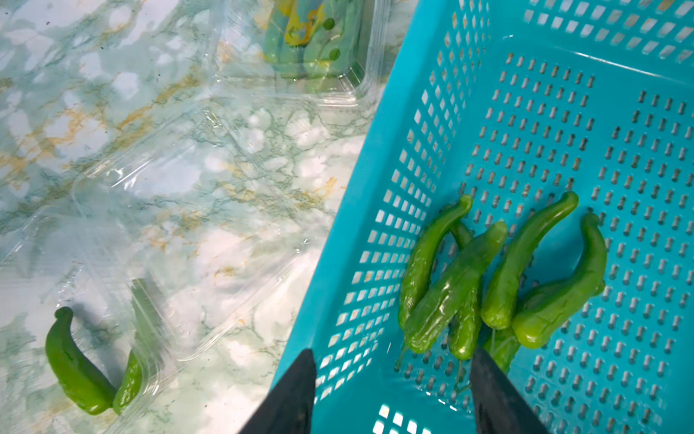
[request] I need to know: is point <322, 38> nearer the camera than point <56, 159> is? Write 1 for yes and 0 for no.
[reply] 1
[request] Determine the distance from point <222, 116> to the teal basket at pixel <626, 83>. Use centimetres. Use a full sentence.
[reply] The straight-line distance between point <222, 116> and the teal basket at pixel <626, 83> is 33.4 cm.
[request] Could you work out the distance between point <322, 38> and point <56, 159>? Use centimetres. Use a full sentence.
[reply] The segment joining point <322, 38> and point <56, 159> has a length of 30.1 cm.
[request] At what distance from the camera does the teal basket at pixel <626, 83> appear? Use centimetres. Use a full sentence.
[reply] Seen from the camera, the teal basket at pixel <626, 83> lies at a depth of 18.4 cm.
